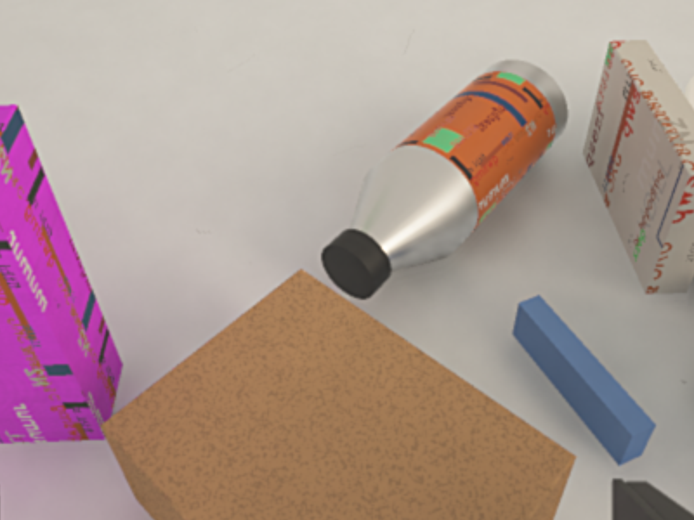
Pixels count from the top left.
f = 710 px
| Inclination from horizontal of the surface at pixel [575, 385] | 89° |
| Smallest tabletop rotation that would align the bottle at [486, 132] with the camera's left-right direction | 52° |
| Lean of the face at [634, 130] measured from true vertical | 0° |
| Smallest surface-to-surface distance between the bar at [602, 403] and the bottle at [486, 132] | 4.0 cm |
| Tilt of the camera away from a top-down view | 44° |
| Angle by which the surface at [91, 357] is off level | 90° |
